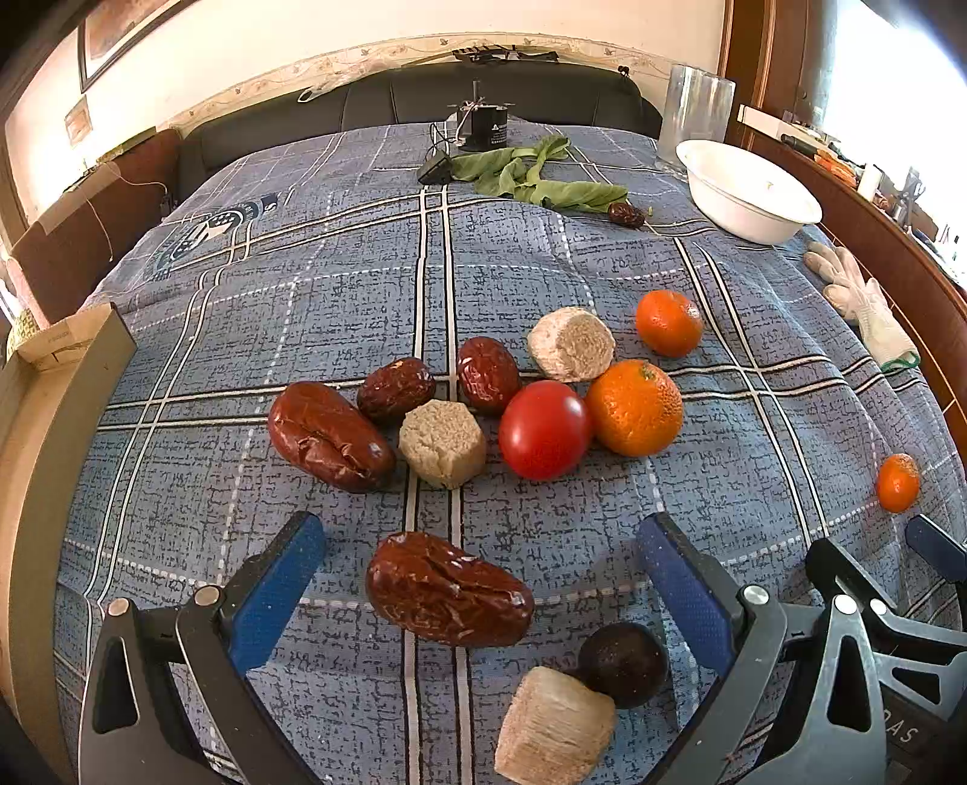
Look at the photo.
Q1. Suppose a bug flipped the camera feed horizontally. Would the dark round fruit seen at <622, 663> then show up to the left or right of the date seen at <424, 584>?
A1. Left

Q2. If the dark round fruit seen at <622, 663> slides left in the image, does the sideways gap between it and the date get smaller?
A2. Yes

Q3. If the robot collected items in top-down order as shown in the photo, which of the tomato seen at <545, 423> or the date would be collected later?
A3. The date

